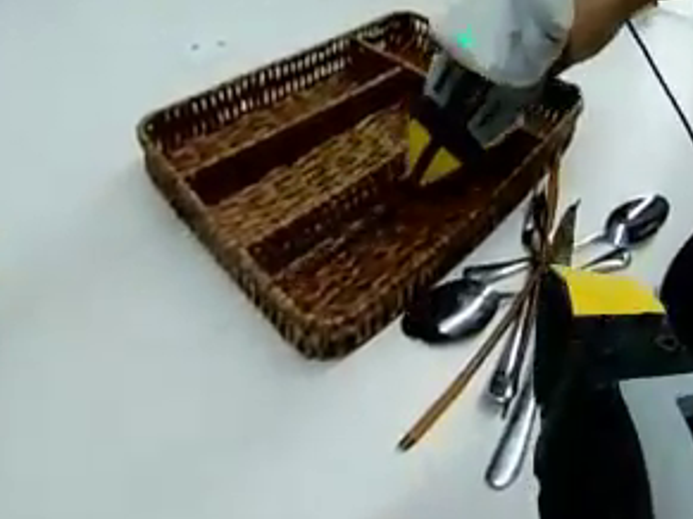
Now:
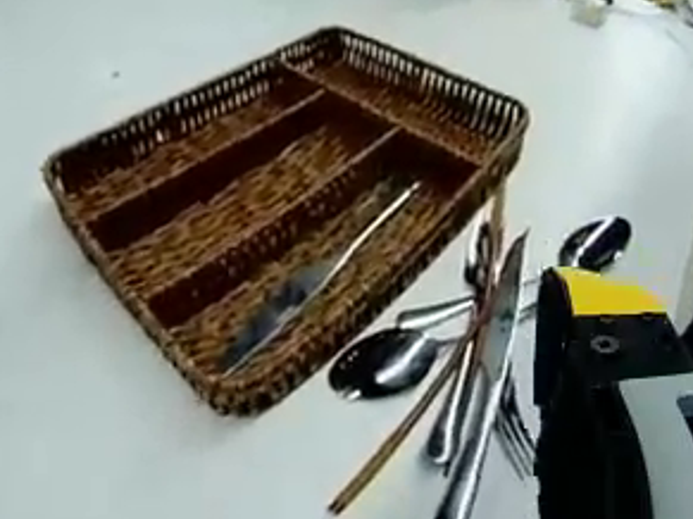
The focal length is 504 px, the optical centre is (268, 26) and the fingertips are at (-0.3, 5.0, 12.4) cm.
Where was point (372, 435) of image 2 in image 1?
[441, 376]
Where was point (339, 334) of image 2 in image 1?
[416, 284]
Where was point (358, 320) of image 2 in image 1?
[433, 273]
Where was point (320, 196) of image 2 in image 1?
[396, 163]
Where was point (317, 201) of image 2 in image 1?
[395, 167]
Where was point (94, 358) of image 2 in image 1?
[186, 302]
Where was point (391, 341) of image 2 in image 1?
[459, 292]
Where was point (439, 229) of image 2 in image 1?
[502, 196]
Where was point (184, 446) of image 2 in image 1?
[270, 383]
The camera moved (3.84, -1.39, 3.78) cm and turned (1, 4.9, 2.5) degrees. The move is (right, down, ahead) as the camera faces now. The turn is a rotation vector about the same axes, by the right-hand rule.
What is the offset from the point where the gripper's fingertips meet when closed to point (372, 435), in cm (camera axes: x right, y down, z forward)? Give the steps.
Same point in image 1: (441, 376)
Lens distortion: too large to triangulate
Depth by eye ≈ 20.8 cm
Right of the camera ≈ 5.8 cm
Down from the camera ≈ 22.9 cm
Offset = (right, down, depth) - fingertips = (5.8, 22.9, 20.8) - (-0.3, 5.0, 12.4) = (6.1, 17.9, 8.4) cm
If I closed now, would that point be between the fingertips? no
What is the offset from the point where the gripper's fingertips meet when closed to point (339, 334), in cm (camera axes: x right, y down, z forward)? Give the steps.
Same point in image 1: (416, 284)
Lens distortion: too large to triangulate
Depth by eye ≈ 25.7 cm
Right of the camera ≈ 4.2 cm
Down from the camera ≈ 18.3 cm
Offset = (right, down, depth) - fingertips = (4.2, 18.3, 25.7) - (-0.3, 5.0, 12.4) = (4.5, 13.3, 13.3) cm
If I closed now, would that point be between the fingertips? no
